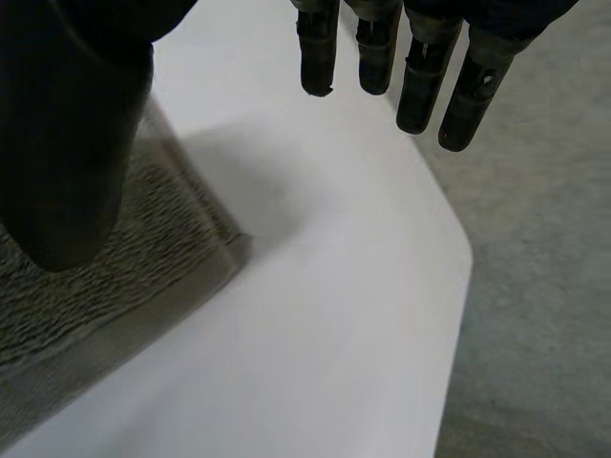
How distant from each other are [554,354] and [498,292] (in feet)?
0.440

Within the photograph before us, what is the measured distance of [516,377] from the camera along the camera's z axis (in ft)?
2.128

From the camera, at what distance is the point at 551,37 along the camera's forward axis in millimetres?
431

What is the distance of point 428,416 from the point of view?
32.7 cm

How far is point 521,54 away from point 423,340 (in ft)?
1.189

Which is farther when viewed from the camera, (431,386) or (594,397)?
(594,397)

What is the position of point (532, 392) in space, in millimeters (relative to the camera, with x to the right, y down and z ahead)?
(399, 289, 646)

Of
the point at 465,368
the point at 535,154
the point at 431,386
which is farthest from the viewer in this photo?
the point at 465,368

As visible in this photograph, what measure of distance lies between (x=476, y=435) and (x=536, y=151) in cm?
58.1

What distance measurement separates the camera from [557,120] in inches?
18.25

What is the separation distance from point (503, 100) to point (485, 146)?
0.062 meters

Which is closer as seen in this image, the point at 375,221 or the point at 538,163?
the point at 375,221

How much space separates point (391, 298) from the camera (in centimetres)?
33.8

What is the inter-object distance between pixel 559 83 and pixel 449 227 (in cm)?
21.7

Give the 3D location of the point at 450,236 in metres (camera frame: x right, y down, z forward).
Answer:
(0.203, 0.014, 0.517)

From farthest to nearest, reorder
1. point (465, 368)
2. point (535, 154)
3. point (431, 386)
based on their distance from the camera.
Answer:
point (465, 368)
point (535, 154)
point (431, 386)

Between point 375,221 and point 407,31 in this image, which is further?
point 407,31

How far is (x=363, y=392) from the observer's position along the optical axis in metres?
0.267

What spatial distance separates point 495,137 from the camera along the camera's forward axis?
0.503 metres

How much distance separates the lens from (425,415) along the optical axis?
323 mm

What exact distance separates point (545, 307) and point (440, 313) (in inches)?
11.05

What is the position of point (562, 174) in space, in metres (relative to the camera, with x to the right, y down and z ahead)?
(0.340, -0.068, 0.486)

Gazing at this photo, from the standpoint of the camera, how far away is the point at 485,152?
51.7 cm
